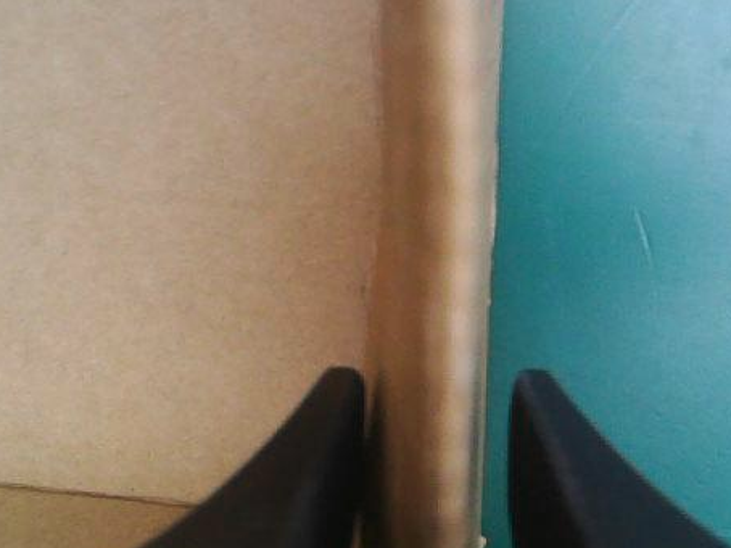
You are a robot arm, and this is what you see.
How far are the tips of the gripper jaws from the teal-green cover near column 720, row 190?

76 millimetres.

